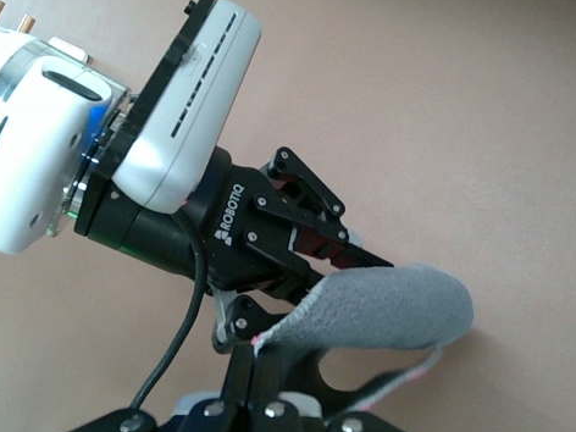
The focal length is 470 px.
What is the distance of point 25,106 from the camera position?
218 mm

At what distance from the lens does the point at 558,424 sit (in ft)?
1.396

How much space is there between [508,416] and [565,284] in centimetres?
13.5

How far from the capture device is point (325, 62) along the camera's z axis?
610mm

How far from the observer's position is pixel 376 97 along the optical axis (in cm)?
56.9

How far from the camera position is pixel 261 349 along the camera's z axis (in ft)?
0.519

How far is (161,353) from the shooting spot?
2.018 feet

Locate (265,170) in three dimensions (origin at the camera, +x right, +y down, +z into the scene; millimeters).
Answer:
(-16, -33, 333)

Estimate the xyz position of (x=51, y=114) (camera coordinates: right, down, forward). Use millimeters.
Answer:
(-110, -48, 219)

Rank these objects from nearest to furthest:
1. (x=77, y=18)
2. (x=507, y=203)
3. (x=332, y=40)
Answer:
(x=507, y=203) → (x=332, y=40) → (x=77, y=18)

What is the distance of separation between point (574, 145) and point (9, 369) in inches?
32.14

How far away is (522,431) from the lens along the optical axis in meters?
0.436

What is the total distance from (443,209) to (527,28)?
22.2 cm

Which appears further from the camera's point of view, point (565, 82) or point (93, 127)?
point (565, 82)

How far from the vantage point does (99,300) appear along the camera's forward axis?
678mm

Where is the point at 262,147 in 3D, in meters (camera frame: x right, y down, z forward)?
(-0.033, -0.091, 0.620)

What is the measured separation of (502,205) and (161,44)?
559mm

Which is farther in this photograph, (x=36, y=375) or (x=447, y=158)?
(x=36, y=375)

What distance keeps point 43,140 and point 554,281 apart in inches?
17.59

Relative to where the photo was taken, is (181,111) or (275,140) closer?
(181,111)

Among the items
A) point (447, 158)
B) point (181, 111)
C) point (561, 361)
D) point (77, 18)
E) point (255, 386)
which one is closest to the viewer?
point (255, 386)

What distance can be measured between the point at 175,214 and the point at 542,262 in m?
0.371

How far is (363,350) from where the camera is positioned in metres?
0.510
